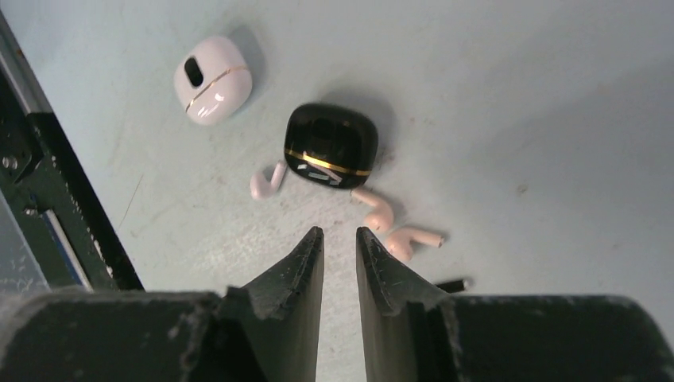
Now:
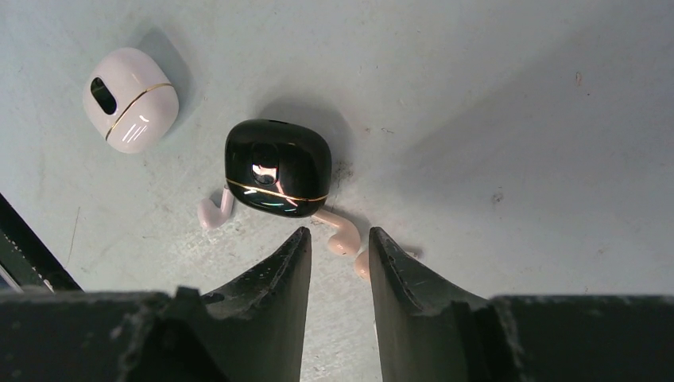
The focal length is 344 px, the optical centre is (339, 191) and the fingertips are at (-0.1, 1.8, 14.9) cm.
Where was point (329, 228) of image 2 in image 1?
[366, 207]
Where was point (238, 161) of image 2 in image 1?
[297, 136]
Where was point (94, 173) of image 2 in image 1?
[164, 144]
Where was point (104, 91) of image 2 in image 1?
[195, 69]
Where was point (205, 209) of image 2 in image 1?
[257, 181]
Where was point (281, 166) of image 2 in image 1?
[334, 143]
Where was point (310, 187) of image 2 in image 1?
[356, 163]
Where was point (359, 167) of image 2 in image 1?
[400, 153]
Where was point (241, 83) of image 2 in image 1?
[308, 74]
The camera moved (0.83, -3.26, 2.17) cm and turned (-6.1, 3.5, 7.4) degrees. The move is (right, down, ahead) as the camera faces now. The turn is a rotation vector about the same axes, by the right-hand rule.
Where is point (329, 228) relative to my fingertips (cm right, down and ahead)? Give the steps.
In image 1: (366, 207)
Lens distortion: small
With the camera's turn undone = (366, 207) rotated by (6.1, -3.5, -7.4) degrees = (344, 168)
Shift in y = 168 - 228 = -60 px
Pixels from centre = 168 - 191 = -23 px
Depth = (focal length × move down - pixels from centre × move ahead) / shift = (344 × (-3.26) - (-23) × 2.17) / (-60) = (-1121.44 - (-49.91)) / (-60) = -1071.53 / (-60) = 17.9 cm
Right of the camera = (x - centre x) × depth / focal length = (329 - 339) × 17.9 / 344 = -0.5 cm
Down from the camera = (y - centre y) × depth / focal length = (228 - 191) × 17.9 / 344 = 1.9 cm
From the fingertips = (right, down, depth) - fingertips = (-0.5, 1.9, 17.9) - (-0.1, 1.8, 14.9) = (-0.4, 0.1, 3.0) cm
Between the fingers? no
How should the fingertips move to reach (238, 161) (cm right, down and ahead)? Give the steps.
In image 1: (297, 136)
Lens distortion: small
With the camera's turn undone = (297, 136) rotated by (6.1, -3.5, -7.4) degrees = (265, 104)
Shift in y = 104 - 161 = -57 px
Pixels from centre = 104 - 191 = -87 px
Depth = (focal length × move down - pixels from centre × move ahead) / shift = (344 × (-3.26) - (-87) × 2.17) / (-57) = (-1121.44 - (-188.79)) / (-57) = -932.65 / (-57) = 16.4 cm
Right of the camera = (x - centre x) × depth / focal length = (238 - 339) × 16.4 / 344 = -4.8 cm
Down from the camera = (y - centre y) × depth / focal length = (161 - 191) × 16.4 / 344 = -1.4 cm
From the fingertips = (right, down, depth) - fingertips = (-4.8, -1.4, 16.4) - (-0.1, 1.8, 14.9) = (-4.7, -3.2, 1.5) cm
Between the fingers? no
